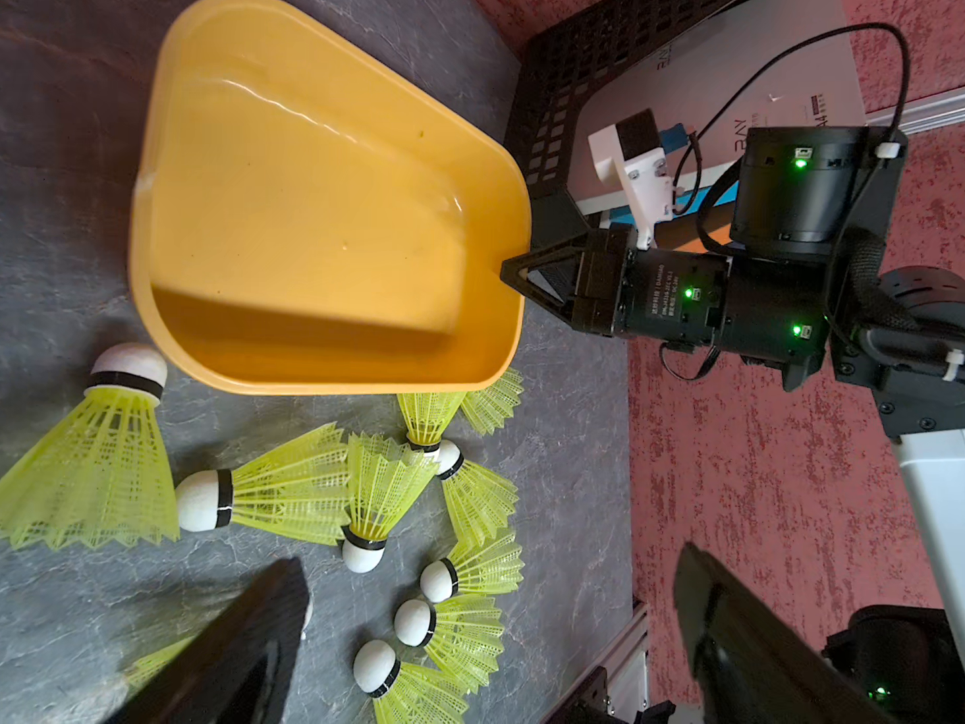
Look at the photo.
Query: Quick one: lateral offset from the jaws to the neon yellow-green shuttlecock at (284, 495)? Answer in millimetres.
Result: My estimate is 106 millimetres to the left.
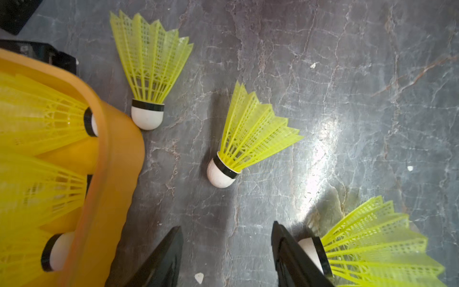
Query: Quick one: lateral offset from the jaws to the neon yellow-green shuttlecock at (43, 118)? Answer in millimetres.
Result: My estimate is 139 millimetres to the left.
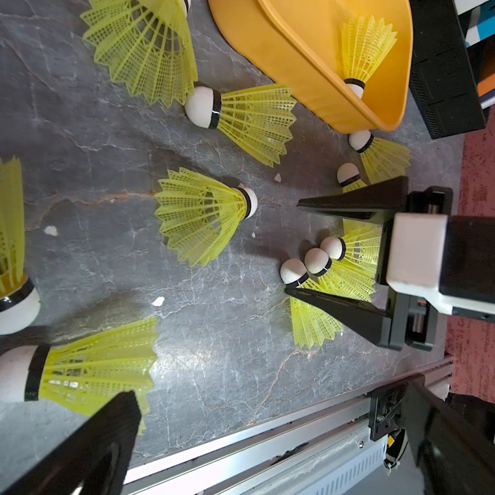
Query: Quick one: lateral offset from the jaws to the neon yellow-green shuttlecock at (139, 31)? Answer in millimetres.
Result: My estimate is 90 millimetres to the left.
